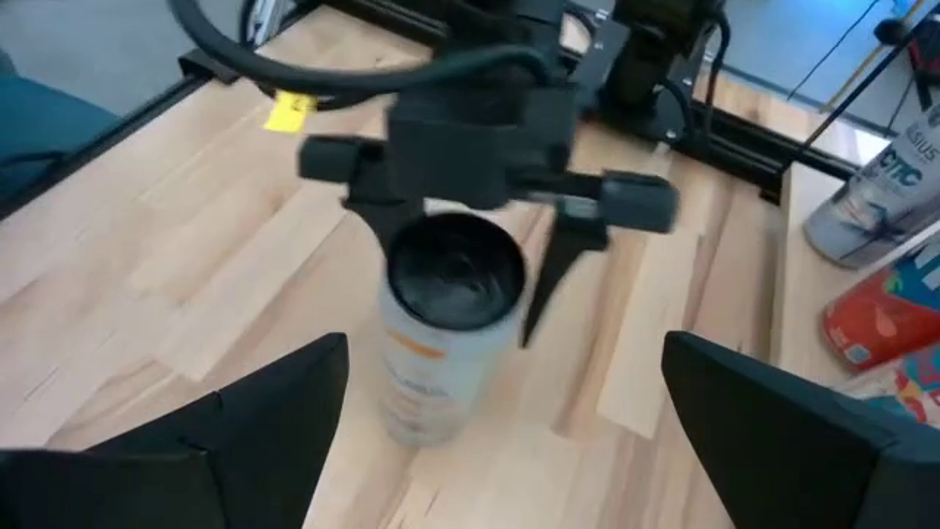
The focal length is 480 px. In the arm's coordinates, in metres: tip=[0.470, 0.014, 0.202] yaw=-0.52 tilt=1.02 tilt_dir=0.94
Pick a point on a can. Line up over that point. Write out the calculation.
Can: at (456, 262)
Spot straight below the gripper: (422, 515)
Error right in the image ≈ -0.002 m
Error up in the image ≈ 0.085 m
Image right, in the arm's axes = (cos(yaw), sin(yaw)) = (cos(-0.52), sin(-0.52)) = (0.868, -0.497)
Image up, in the arm's axes = (-sin(yaw), cos(yaw)) = (0.497, 0.868)
Move = error right × image right + error up × image up = -0.002 × (0.868, -0.497) + 0.085 × (0.497, 0.868) = (0.041, 0.075) m
Goal = tip + move = (0.470, 0.014) + (0.041, 0.075) = (0.511, 0.089) m
Distance to move = √(0.041² + 0.075²) = 0.085 m
Lined up before the move (within 0.02 m)? 0.085 ≥ 0.02, so no
